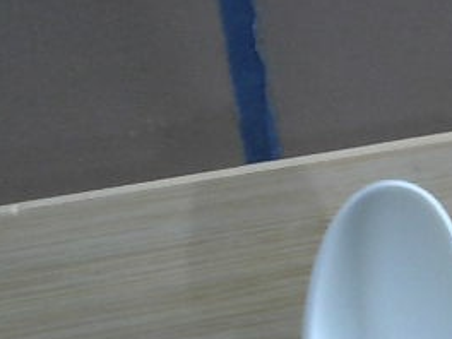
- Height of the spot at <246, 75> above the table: 0.0 inches
